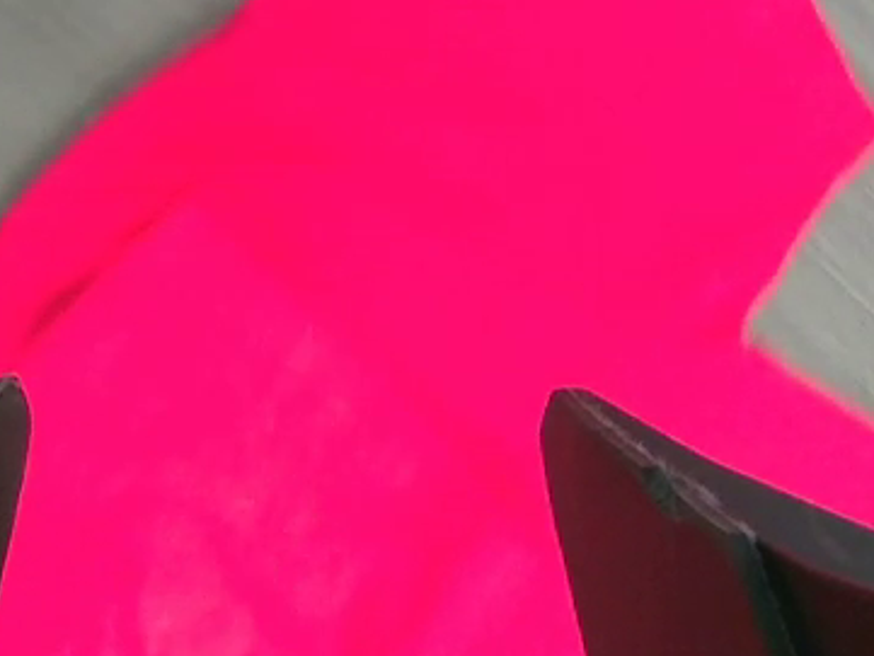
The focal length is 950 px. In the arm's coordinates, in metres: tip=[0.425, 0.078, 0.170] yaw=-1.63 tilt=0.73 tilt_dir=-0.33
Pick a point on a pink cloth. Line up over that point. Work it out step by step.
Pink cloth: pixel (509, 148)
Going straight down, the gripper lands at: (180, 258)
Offset right in the image ~ 0.108 m
Offset up in the image ~ 0.033 m
Image right, in the arm's axes = (cos(yaw), sin(yaw)) = (cos(-1.63), sin(-1.63)) = (-0.059, -0.998)
Image up, in the arm's axes = (-sin(yaw), cos(yaw)) = (0.998, -0.059)
Move = offset right * image right + offset up * image up = 0.108 * (-0.059, -0.998) + 0.033 * (0.998, -0.059) = (0.027, -0.110) m
Target = tip + move = (0.425, 0.078) + (0.027, -0.110) = (0.452, -0.032) m
Length of the move = sqrt(0.027**2 + (-0.110)**2) = 0.113 m
Lined up to begin with (within 0.02 m)? 0.113 >= 0.02, so no
